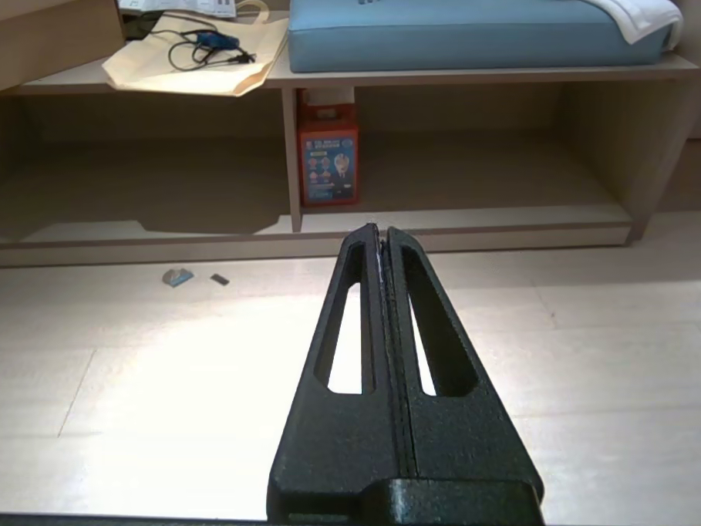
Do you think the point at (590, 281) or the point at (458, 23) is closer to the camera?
the point at (458, 23)

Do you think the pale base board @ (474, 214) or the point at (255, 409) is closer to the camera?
the point at (255, 409)

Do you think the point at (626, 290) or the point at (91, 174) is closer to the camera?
the point at (626, 290)

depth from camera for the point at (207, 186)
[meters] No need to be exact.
about 1.23 m

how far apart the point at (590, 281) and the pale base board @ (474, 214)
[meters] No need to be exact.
about 0.29 m

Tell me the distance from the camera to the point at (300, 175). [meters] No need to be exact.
about 1.13 m

